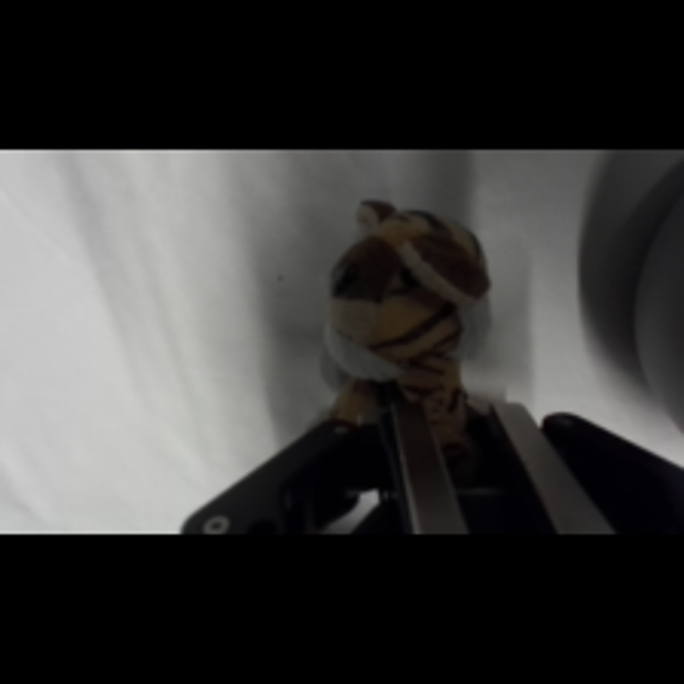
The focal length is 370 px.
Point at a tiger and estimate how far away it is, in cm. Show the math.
Location: (401, 294)
Opposite edges: (332, 317), (459, 336)
Span in pixels = √((459 − 332)² + (336 − 317)²) = 128 px
True span ≈ 4.1 cm
Distance from the camera = focal length × true span ÷ span in pixels = 370 × 4.1 ÷ 128 = 11.9 cm
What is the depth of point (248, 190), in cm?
16.7
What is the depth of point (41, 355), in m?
0.19
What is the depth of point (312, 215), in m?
0.17
